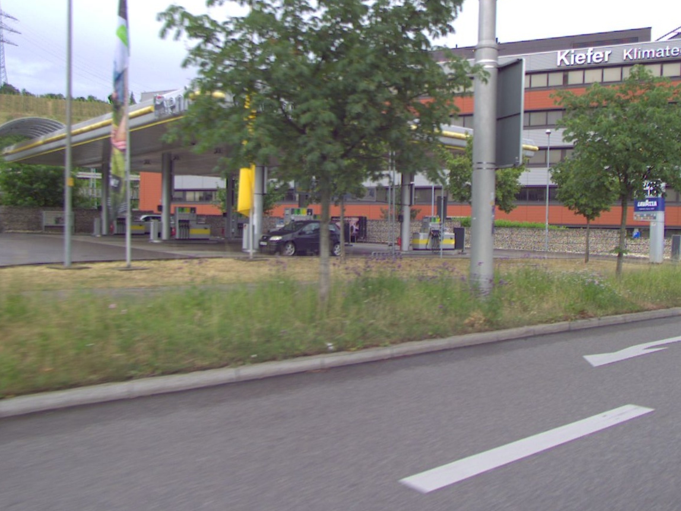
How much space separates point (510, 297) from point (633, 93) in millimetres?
7251

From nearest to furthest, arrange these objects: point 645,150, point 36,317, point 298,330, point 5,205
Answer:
point 36,317 → point 298,330 → point 645,150 → point 5,205

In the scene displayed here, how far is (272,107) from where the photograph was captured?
8.41 m

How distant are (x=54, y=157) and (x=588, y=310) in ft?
116

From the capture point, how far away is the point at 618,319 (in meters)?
11.7

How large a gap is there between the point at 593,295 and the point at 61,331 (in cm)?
1037

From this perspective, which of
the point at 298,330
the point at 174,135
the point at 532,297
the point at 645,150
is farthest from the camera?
the point at 645,150

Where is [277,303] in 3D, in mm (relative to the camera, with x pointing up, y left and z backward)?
(-659, 903, -8466)

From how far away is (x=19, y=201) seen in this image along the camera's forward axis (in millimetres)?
40677

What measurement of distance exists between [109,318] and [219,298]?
224 centimetres

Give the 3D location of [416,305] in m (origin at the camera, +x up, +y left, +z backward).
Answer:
(-0.80, -1.27, -9.87)

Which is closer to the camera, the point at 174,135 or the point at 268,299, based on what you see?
the point at 268,299

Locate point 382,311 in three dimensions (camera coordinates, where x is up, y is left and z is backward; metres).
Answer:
(-0.84, -0.67, -9.38)

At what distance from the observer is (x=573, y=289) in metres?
12.9

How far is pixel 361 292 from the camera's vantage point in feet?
29.7

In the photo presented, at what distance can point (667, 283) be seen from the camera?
15408 mm

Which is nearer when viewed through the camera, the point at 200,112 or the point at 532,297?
the point at 200,112

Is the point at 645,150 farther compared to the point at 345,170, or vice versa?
the point at 645,150

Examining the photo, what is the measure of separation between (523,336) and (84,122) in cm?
2468

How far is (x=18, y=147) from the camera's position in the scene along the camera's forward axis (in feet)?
117

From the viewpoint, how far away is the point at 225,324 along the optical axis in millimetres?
7274

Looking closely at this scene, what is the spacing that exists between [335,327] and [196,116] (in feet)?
13.5

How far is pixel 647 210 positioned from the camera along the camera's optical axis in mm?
30574
